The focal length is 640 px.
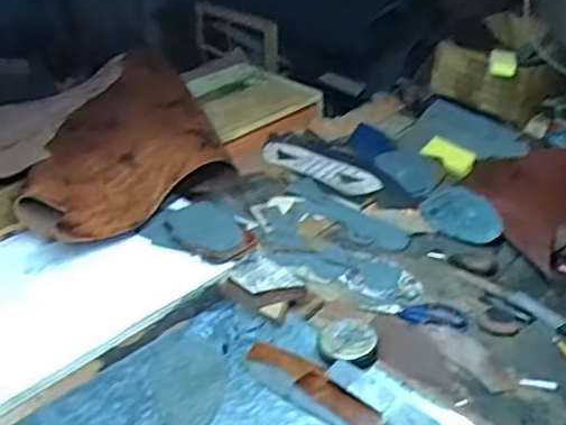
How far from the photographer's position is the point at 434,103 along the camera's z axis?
1.486 metres

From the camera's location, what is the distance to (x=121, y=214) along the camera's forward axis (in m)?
1.027

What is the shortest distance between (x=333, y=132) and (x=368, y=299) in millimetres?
611

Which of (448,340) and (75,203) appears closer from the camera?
(448,340)

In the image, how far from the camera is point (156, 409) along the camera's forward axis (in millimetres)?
771

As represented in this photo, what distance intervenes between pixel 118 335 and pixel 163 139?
1.311 feet

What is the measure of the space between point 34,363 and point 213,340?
0.775 ft

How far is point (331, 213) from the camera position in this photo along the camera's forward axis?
1171mm

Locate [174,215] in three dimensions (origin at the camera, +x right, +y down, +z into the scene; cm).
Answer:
(-18.3, 0.6, 107.5)

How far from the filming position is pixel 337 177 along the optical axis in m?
1.258

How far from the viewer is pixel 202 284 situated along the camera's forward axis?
0.961 m

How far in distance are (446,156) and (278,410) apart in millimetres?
730

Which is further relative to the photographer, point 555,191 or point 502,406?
point 555,191

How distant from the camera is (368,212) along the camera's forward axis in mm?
1188

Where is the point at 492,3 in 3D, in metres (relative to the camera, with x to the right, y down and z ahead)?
(0.515, -0.513, 1.596)

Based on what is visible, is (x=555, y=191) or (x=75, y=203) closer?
(x=75, y=203)

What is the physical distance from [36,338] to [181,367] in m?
0.212

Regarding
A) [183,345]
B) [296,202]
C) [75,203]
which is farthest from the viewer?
[296,202]

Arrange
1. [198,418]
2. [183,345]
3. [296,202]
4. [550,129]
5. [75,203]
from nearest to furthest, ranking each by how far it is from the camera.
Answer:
[198,418] < [183,345] < [75,203] < [296,202] < [550,129]

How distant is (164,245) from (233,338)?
223 millimetres

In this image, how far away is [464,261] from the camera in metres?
1.061

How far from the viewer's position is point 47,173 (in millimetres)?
1064

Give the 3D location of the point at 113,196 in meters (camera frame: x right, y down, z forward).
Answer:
(-0.276, -0.026, 1.041)
